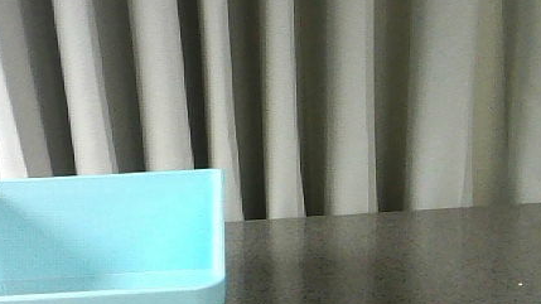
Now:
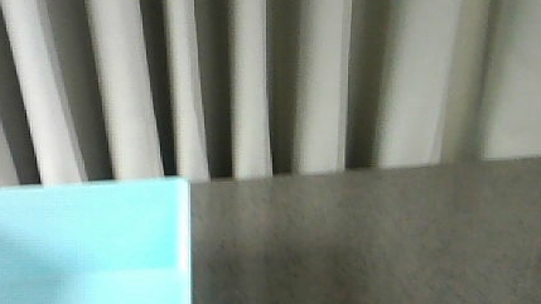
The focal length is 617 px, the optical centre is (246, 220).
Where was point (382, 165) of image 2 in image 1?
[414, 209]
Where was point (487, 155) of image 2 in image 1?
[520, 200]
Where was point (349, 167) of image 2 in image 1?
[382, 210]
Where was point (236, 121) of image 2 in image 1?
[269, 162]
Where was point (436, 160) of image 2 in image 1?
[469, 205]
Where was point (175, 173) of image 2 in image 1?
hidden
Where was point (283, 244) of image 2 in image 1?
[316, 256]
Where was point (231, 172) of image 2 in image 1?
[265, 214]
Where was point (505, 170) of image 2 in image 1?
[539, 210]
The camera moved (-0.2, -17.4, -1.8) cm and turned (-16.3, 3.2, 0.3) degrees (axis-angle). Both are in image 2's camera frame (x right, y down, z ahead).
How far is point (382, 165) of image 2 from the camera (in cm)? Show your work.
In image 1: (414, 209)
Lens distortion: small
Without the rotation = (414, 209) rotated by (16.3, -3.2, -0.3) degrees = (384, 28)
Disparity in y = 28 - 165 = -137 px
Pixels from centre = 28 - 220 = -192 px
Depth = (focal length · move down - pixels from centre · move ahead) / disparity = (617 · (-17.4) - (-192) · (-1.8)) / (-137) = (-10735.8 - 345.6) / (-137) = -11081.4 / (-137) = 80.9 cm
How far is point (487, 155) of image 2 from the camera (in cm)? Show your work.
In image 1: (520, 200)
Lens distortion: small
Without the rotation = (520, 200) rotated by (16.3, -3.2, -0.3) degrees = (492, 19)
Disparity in y = 19 - 155 = -136 px
Pixels from centre = 19 - 220 = -201 px
Depth = (focal length · move down - pixels from centre · move ahead) / disparity = (617 · (-17.4) - (-201) · (-1.8)) / (-136) = (-10735.8 - 361.8) / (-136) = -11097.6 / (-136) = 81.6 cm
